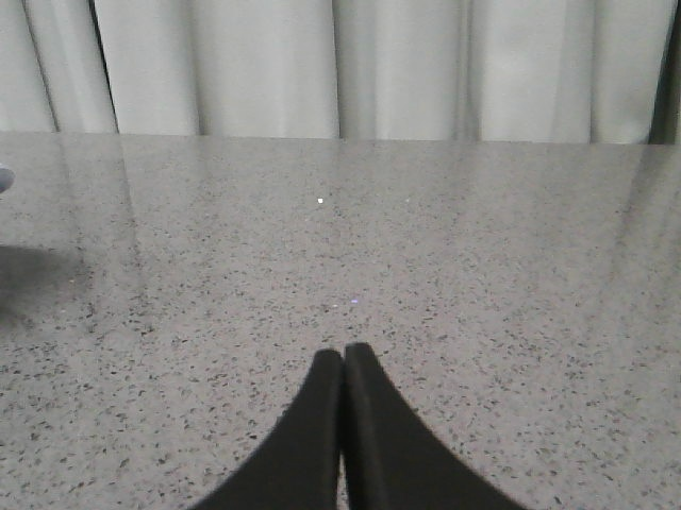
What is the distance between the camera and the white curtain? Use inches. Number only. 22.6
